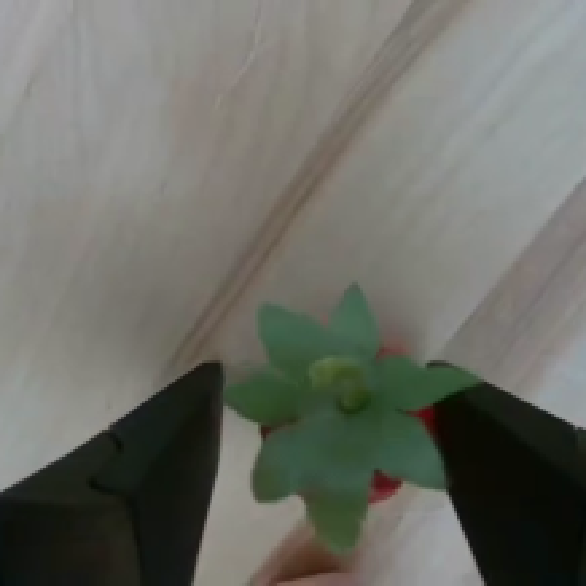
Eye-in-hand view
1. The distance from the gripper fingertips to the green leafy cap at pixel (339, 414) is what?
It's 1.9 cm.
